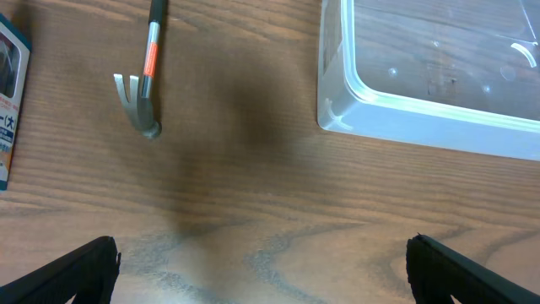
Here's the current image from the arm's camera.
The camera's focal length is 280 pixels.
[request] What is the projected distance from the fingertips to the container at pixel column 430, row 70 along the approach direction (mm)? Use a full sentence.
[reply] The along-axis distance from the fingertips to the container at pixel column 430, row 70 works out to 252mm.
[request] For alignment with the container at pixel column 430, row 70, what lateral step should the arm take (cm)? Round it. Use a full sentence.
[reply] For the fingers to line up with the container at pixel column 430, row 70, the hand should shift 18cm to the right.
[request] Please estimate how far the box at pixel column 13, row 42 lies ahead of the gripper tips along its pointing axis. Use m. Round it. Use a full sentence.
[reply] The approach-axis offset between the TCP and the box at pixel column 13, row 42 is 0.17m.
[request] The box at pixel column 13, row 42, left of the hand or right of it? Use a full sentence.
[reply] To grasp the box at pixel column 13, row 42, the jaws have to slide left.
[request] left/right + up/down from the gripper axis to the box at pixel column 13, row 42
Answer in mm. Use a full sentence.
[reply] It's 212mm to the left and 55mm up in the gripper's frame.
